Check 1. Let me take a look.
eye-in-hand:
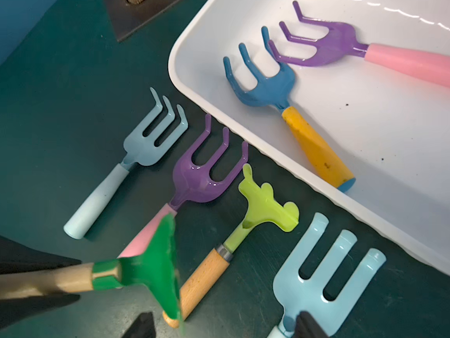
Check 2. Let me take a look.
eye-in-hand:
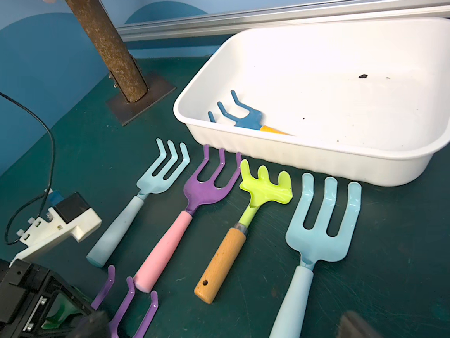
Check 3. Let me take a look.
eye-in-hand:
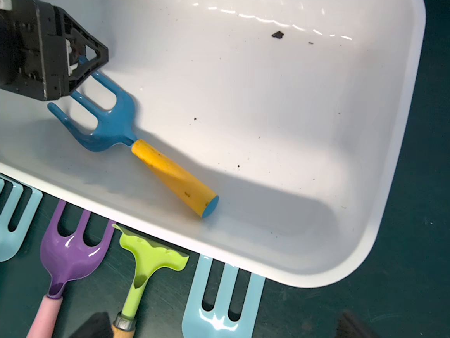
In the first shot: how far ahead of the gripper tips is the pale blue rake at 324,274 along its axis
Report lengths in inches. About 5.0 in along the axis.
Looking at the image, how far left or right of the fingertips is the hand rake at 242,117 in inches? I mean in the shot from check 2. Estimate: 1.7 in to the right.
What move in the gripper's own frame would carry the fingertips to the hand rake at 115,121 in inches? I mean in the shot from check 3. Should be 4.3 in to the left, 0.9 in up and 8.6 in forward.
